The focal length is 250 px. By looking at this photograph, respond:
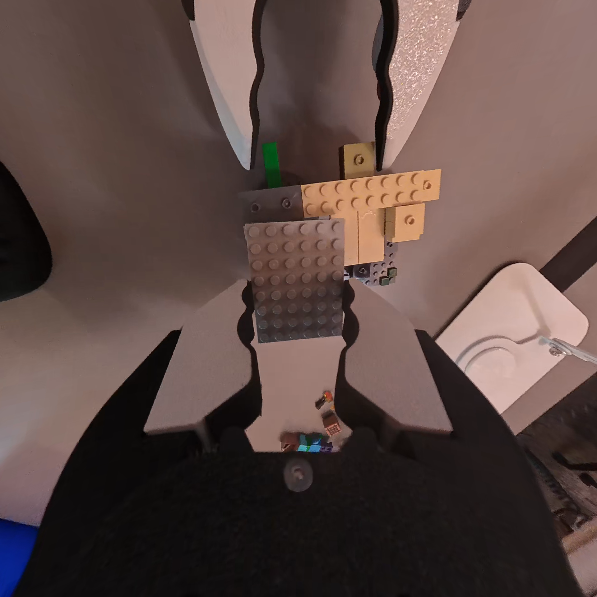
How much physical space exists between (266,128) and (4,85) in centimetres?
17.8

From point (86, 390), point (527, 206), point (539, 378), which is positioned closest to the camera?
point (527, 206)

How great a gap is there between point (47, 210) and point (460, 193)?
0.352 metres

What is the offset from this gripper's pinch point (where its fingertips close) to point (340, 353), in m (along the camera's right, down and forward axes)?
(0.047, 0.071, 0.141)

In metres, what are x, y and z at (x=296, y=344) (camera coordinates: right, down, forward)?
(-0.002, 0.049, 0.270)

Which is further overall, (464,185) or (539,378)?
(539,378)

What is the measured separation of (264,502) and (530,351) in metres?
0.383

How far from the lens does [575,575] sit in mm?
158

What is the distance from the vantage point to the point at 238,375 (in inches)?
2.93

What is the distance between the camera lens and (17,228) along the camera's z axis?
190 mm

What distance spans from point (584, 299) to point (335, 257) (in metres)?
0.353

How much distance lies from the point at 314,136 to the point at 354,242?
0.370 feet

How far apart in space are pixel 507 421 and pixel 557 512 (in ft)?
8.092

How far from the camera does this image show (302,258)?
0.126 meters

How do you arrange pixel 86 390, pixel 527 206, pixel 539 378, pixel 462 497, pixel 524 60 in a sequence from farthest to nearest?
pixel 539 378 > pixel 86 390 > pixel 527 206 > pixel 524 60 > pixel 462 497

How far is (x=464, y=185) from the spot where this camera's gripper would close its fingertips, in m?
0.198

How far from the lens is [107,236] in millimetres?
212

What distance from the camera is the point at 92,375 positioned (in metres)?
0.257

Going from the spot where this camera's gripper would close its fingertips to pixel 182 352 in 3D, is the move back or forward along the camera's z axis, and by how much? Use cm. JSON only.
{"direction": "back", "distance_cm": 6.2}

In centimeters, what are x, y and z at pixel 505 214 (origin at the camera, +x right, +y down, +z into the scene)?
(20.0, -8.1, 24.3)

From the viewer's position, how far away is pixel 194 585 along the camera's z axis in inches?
1.47

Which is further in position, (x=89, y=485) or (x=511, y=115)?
(x=511, y=115)

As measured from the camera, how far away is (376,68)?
111mm

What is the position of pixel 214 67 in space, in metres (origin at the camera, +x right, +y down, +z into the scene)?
(-0.034, -0.093, 0.100)

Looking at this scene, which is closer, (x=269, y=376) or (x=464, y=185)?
(x=464, y=185)

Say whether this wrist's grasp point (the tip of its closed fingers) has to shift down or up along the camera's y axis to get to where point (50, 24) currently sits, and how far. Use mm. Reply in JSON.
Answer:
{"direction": "up", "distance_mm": 169}

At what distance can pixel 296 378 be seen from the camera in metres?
0.287
